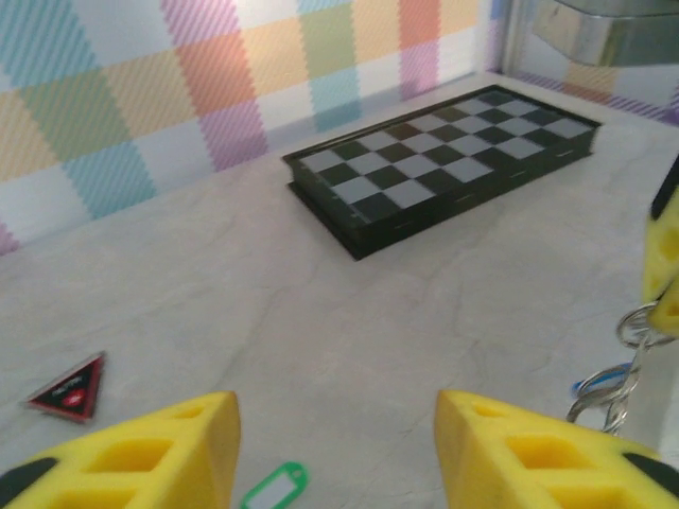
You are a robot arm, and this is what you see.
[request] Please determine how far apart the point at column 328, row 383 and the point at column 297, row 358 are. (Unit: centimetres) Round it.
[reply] Around 4 cm, point to point.
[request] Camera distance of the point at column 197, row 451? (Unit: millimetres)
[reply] Roughly 68 mm.
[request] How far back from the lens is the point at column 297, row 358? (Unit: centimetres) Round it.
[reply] Close to 35 cm.
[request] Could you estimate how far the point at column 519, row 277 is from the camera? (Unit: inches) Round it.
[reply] Around 15 in.
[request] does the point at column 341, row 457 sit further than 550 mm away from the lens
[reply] No.
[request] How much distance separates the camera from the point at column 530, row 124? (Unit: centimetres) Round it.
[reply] Depth: 52 cm.
